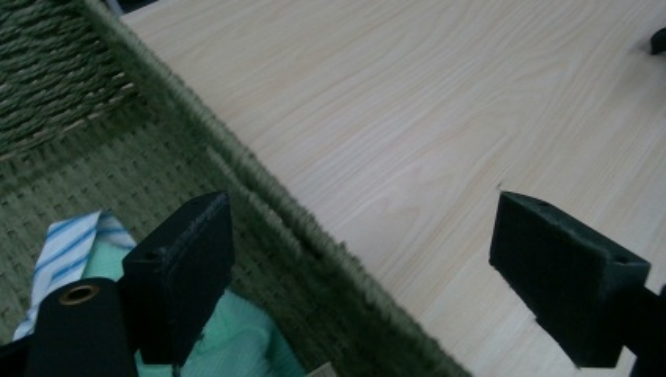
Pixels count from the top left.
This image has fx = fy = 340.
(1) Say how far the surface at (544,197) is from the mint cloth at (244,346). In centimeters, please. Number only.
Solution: 23.3
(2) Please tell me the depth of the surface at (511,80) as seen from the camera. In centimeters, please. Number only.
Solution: 32.1
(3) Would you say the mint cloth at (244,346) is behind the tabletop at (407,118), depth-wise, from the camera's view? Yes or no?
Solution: no
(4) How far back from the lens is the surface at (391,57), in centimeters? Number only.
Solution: 33.4
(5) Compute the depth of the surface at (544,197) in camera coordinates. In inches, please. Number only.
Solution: 10.1
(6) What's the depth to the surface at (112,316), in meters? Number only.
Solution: 0.056
